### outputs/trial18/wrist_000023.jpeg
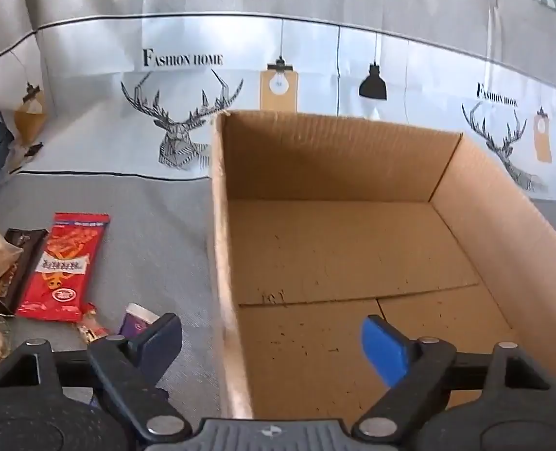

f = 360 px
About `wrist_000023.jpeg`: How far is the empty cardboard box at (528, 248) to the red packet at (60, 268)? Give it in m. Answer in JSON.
{"value_m": 0.446}
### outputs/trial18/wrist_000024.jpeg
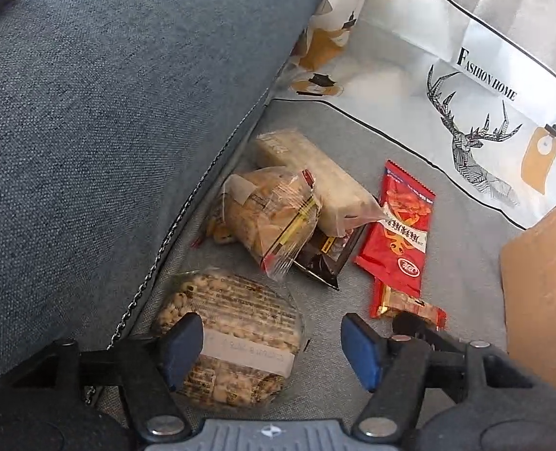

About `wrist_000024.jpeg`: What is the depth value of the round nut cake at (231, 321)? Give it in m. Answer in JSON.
{"value_m": 0.190}
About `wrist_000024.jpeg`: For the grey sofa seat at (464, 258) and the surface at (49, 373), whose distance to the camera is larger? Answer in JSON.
{"value": "grey sofa seat at (464, 258)"}
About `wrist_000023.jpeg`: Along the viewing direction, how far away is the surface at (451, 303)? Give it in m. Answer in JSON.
{"value_m": 0.320}
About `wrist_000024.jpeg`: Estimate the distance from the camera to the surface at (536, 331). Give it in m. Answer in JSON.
{"value_m": 0.254}
